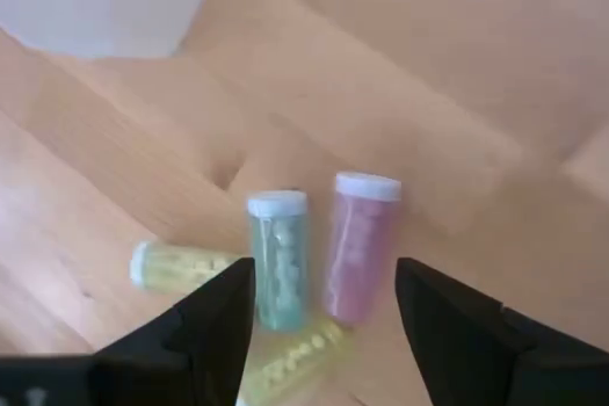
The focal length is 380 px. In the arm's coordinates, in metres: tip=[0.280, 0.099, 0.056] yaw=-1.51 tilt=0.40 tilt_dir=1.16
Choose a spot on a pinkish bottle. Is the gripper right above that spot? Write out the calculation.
Pinkish bottle: pixel (367, 193)
Going straight down, the gripper lands at: (368, 233)
Gap right in the picture ≈ -0.001 m
Gap up in the picture ≈ 0.017 m
Picture right, in the arm's axes = (cos(yaw), sin(yaw)) = (cos(-1.51), sin(-1.51)) = (0.061, -0.998)
Picture up, in the arm's axes = (-sin(yaw), cos(yaw)) = (0.998, 0.061)
Move = gap right * picture right + gap up * picture up = -0.001 * (0.061, -0.998) + 0.017 * (0.998, 0.061) = (0.017, 0.002) m
Target = tip + move = (0.280, 0.099) + (0.017, 0.002) = (0.297, 0.101) m
Distance to move = sqrt(0.017^2 + 0.002^2) = 0.017 m
Lined up (within 0.02 m)? 0.017 < 0.02, so yes
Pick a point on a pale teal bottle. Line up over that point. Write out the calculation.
Pale teal bottle: pixel (277, 208)
Going straight down, the gripper lands at: (368, 233)
Gap right in the picture ≈ -0.037 m
Gap up in the picture ≈ 0.010 m
Picture right, in the arm's axes = (cos(yaw), sin(yaw)) = (cos(-1.51), sin(-1.51)) = (0.061, -0.998)
Picture up, in the arm's axes = (-sin(yaw), cos(yaw)) = (0.998, 0.061)
Move = gap right * picture right + gap up * picture up = -0.037 * (0.061, -0.998) + 0.010 * (0.998, 0.061) = (0.008, 0.038) m
Target = tip + move = (0.280, 0.099) + (0.008, 0.038) = (0.288, 0.137) m
Distance to move = sqrt(0.008^2 + 0.038^2) = 0.039 m
Lined up already (within 0.02 m)? 0.039 >= 0.02, so no
